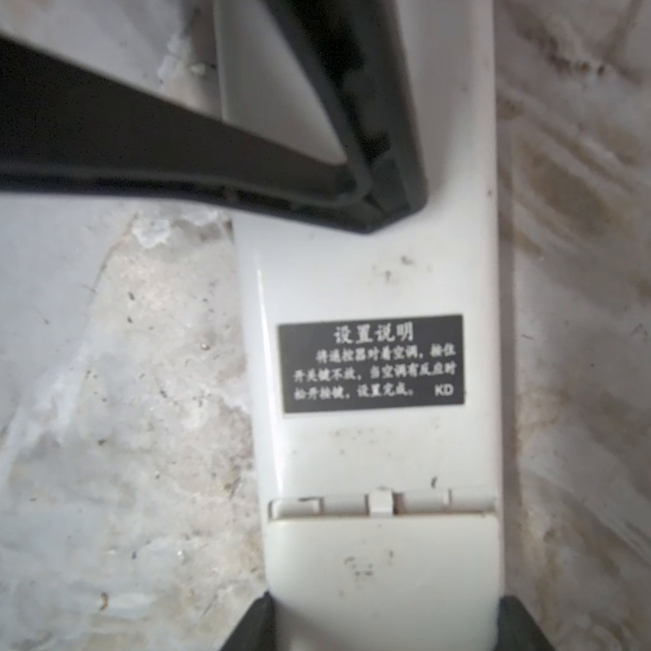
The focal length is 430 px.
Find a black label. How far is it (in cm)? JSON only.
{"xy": [370, 365], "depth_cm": 8.6}
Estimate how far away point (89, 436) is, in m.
0.105
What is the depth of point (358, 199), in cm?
7.0
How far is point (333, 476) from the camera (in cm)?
8.8
